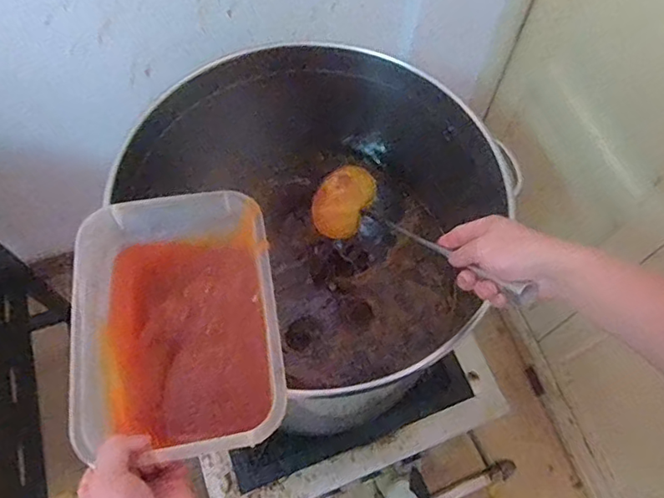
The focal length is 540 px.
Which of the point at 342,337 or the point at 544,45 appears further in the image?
the point at 544,45

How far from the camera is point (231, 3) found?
94.3cm

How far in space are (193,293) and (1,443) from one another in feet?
1.629

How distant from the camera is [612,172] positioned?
949 millimetres

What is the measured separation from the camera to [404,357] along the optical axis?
2.822 ft

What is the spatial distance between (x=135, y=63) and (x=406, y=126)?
496mm

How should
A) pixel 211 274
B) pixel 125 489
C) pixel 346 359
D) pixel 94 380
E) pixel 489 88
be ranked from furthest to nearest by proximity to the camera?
1. pixel 489 88
2. pixel 346 359
3. pixel 211 274
4. pixel 94 380
5. pixel 125 489

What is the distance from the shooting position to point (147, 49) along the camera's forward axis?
97.6 cm

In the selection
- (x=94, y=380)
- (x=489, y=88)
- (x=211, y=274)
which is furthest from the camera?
(x=489, y=88)

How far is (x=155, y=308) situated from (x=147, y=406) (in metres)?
0.095

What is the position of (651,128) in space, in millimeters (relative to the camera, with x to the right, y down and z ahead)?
(499, -189, 828)

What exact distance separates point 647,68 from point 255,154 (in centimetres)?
62.6

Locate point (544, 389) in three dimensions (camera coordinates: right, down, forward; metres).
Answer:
(0.523, 0.347, 1.316)

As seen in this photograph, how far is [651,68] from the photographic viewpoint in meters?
0.781

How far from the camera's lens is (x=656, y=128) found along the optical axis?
0.816 meters

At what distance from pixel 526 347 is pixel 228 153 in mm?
887

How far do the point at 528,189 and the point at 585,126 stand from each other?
0.238 meters

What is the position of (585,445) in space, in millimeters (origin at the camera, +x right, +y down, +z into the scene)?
(588, 455, 1232)

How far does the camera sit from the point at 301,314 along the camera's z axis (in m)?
0.864

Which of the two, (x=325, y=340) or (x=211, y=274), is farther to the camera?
(x=325, y=340)

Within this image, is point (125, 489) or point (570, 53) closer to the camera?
point (125, 489)

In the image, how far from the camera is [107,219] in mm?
520

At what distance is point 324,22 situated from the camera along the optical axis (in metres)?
1.032
